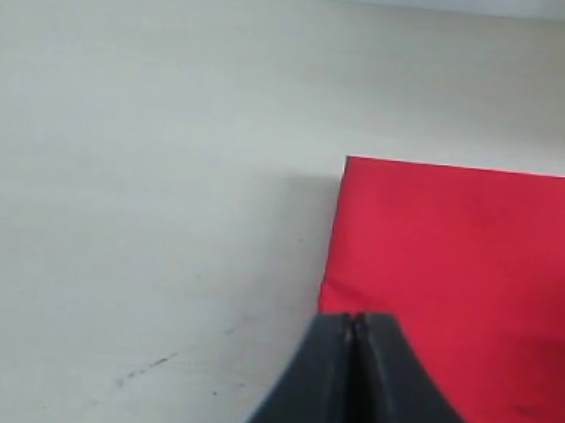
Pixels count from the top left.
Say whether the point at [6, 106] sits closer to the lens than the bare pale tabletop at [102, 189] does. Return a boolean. false
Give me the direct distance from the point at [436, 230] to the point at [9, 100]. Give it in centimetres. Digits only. 30.8
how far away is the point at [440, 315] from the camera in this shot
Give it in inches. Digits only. 13.5
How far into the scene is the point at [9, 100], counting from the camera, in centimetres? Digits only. 51.6
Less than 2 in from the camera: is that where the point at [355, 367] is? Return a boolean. false
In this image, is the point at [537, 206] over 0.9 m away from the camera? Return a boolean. false
